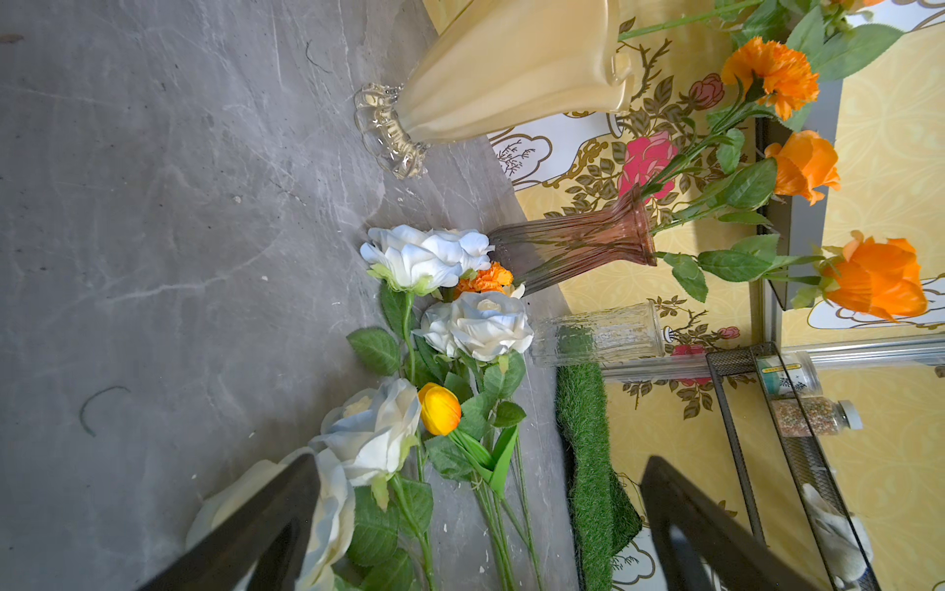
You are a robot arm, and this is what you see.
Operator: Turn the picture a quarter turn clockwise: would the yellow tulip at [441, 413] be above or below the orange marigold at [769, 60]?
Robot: above
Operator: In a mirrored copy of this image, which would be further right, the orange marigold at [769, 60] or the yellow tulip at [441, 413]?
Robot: the yellow tulip
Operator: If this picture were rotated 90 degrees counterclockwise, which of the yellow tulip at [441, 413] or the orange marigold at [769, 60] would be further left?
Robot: the orange marigold
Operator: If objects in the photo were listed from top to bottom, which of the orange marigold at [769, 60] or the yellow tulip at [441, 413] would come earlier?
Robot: the orange marigold
